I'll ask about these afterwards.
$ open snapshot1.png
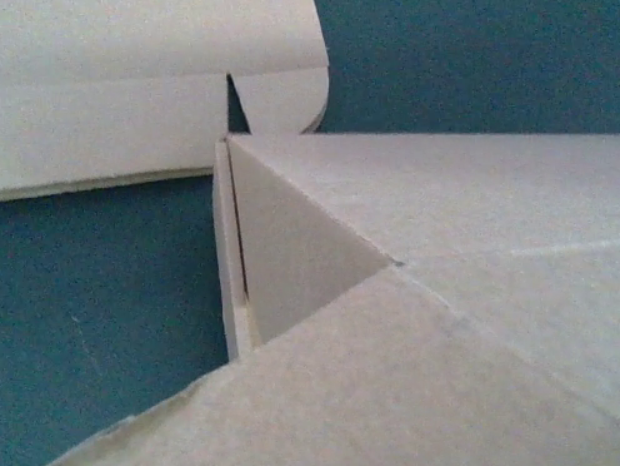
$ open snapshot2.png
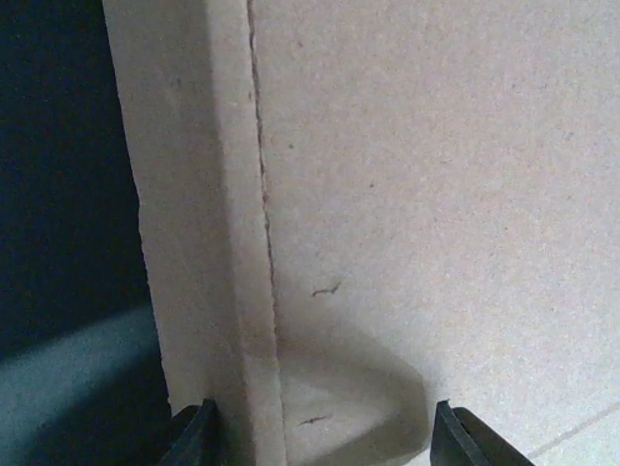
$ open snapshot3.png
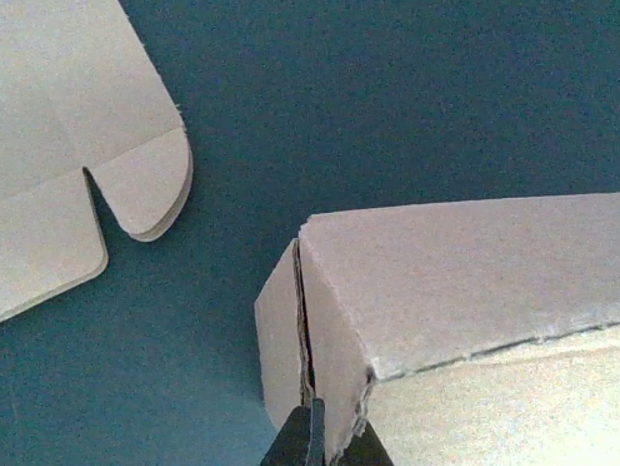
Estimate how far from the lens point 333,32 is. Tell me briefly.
The z-distance from the camera to point 333,32 is 32.6 centimeters.
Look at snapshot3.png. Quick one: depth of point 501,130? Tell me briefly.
Point 501,130 has a depth from the camera of 33.3 centimeters.
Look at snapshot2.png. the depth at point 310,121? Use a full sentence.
Relative to the camera, point 310,121 sits at a depth of 7.1 centimeters.
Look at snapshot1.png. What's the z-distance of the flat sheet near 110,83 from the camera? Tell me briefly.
The depth of the flat sheet near 110,83 is 26.7 centimeters.
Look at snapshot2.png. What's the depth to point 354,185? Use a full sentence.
The distance from the camera to point 354,185 comes out to 7.7 centimeters.
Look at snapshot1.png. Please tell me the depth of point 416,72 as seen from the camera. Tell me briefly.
Point 416,72 sits 32.6 centimeters from the camera.
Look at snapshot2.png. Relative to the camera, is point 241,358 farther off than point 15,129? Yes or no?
no
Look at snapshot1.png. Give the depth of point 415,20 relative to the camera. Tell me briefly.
The distance between the lens and point 415,20 is 33.6 centimeters.
